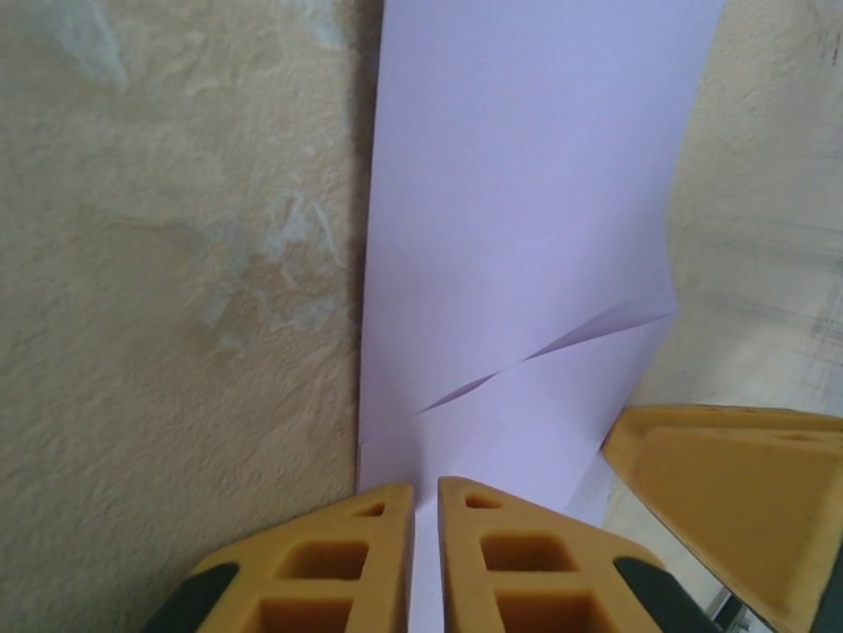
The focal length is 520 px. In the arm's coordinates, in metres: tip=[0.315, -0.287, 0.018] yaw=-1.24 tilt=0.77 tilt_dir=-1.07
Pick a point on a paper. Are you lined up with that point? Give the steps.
Paper: at (519, 306)
Spot straight below the gripper: (417, 498)
Offset right in the image ≈ 0.025 m
Offset up in the image ≈ 0.032 m
Image right, in the arm's axes = (cos(yaw), sin(yaw)) = (cos(-1.24), sin(-1.24)) = (0.325, -0.946)
Image up, in the arm's axes = (-sin(yaw), cos(yaw)) = (0.946, 0.325)
Move = offset right · image right + offset up · image up = 0.025 · (0.325, -0.946) + 0.032 · (0.946, 0.325) = (0.038, -0.013) m
Goal = tip + move = (0.315, -0.287) + (0.038, -0.013) = (0.353, -0.300) m
Length of the move = √(0.038² + (-0.013)²) = 0.040 m
Lined up (within 0.02 m)? 0.040 ≥ 0.02, so no
